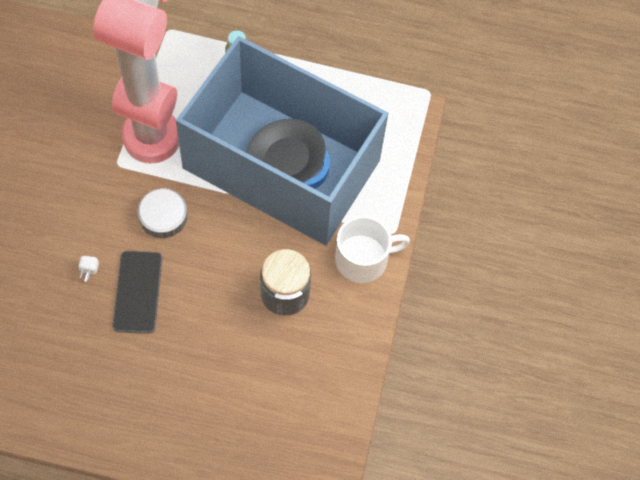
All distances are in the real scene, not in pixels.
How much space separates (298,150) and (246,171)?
0.151m

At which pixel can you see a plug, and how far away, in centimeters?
(88,266), 197.4 centimeters

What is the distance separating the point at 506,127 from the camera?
9.394 ft

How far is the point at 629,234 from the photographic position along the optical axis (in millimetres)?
2751

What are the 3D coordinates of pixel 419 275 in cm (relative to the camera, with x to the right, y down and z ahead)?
(23.1, 8.2, 268.4)

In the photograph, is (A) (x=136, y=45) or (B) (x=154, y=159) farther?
(B) (x=154, y=159)

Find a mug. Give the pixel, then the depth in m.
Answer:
(365,248), 2.033 m

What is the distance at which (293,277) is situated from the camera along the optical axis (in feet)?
6.229

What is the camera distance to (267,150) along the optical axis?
6.831 ft

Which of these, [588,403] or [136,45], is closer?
[136,45]

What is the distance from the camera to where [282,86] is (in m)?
2.062

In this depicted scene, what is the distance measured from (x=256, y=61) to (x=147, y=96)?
22.2 cm

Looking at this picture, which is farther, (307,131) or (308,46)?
(308,46)

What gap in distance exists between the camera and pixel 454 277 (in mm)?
2686

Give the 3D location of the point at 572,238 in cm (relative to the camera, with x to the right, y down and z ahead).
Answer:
(59.9, -0.4, 274.1)

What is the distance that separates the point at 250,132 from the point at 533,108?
40.16 inches

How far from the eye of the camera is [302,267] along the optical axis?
1.907 m

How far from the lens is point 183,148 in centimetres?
201.4

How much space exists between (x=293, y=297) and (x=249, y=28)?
4.061ft
